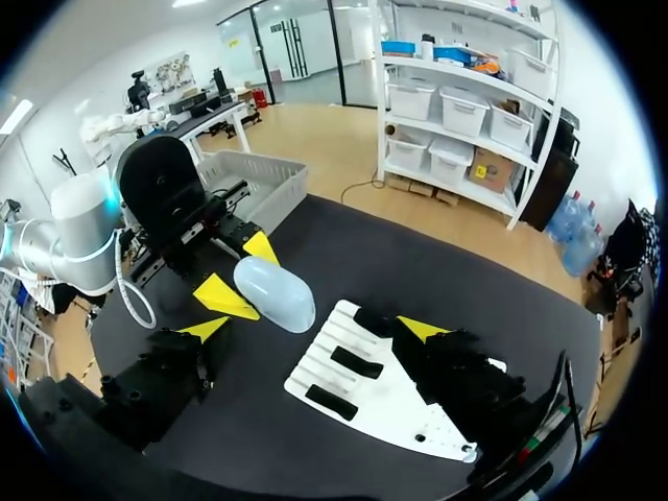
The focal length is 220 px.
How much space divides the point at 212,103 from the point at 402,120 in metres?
1.534

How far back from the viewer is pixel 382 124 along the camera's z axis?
4.305 feet

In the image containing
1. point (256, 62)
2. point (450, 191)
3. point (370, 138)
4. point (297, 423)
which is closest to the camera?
point (297, 423)

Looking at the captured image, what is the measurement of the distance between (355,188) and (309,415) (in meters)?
1.639

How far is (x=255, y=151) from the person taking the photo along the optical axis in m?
2.413

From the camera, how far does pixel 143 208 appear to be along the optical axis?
4.97 inches

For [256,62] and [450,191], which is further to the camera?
[256,62]

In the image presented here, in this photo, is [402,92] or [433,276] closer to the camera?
[433,276]

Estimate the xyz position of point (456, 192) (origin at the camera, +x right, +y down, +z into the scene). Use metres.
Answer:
(0.977, -0.367, 1.341)

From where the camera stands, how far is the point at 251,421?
0.726 ft

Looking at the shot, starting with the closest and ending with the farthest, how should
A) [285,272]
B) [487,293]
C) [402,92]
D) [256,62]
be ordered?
[285,272] → [487,293] → [402,92] → [256,62]

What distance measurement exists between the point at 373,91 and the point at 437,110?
2.228 metres

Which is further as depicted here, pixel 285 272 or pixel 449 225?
pixel 449 225

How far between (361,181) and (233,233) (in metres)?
1.720

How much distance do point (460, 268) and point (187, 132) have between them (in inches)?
66.63

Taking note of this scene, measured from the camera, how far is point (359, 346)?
0.902 ft

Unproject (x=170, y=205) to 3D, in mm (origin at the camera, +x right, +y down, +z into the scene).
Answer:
(-121, -31, 147)

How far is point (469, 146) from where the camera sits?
1229 mm

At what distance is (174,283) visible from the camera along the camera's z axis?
0.387 m

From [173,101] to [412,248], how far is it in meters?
4.792

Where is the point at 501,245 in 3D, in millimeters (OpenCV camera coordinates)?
(1245, 15, 1143)

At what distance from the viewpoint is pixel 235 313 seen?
0.428ft

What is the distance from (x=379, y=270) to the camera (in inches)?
13.99
